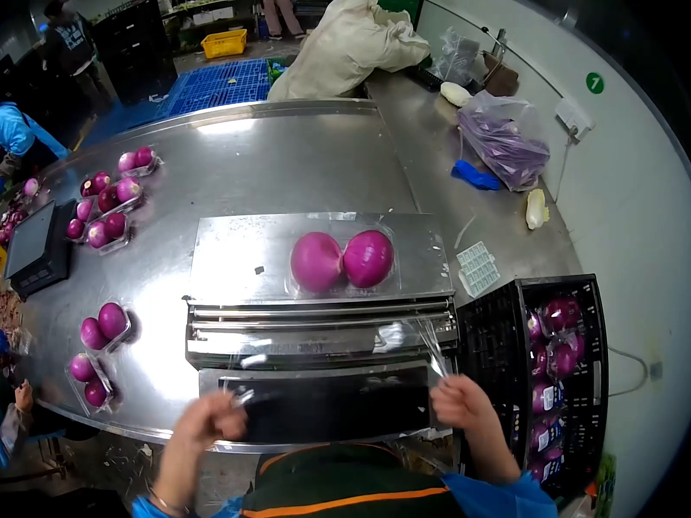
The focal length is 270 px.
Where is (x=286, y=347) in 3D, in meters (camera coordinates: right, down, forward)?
(-0.093, 0.145, 0.408)

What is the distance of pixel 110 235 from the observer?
1.881 ft

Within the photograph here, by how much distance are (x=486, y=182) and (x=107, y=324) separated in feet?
4.187

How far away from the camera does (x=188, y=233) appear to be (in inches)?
25.14

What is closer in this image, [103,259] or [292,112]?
[103,259]

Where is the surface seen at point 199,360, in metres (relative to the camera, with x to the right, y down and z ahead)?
(-0.251, 0.179, 0.388)

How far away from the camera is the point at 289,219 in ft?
1.637

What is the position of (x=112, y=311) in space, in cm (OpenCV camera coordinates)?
(-57.2, 12.9, 46.1)

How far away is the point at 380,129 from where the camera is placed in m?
0.921

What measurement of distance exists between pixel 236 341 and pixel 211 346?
0.046 meters

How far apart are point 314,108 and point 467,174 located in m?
0.642

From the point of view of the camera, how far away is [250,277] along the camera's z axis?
1.457 feet

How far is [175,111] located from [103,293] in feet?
7.686

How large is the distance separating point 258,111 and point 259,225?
0.689 metres

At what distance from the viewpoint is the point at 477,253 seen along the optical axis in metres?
0.672

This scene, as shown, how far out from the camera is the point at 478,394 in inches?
12.52

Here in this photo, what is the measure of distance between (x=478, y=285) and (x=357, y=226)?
0.383 metres

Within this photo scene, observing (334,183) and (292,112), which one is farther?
(292,112)

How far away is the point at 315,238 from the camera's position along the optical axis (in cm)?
41.0

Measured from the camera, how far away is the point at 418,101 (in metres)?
1.562
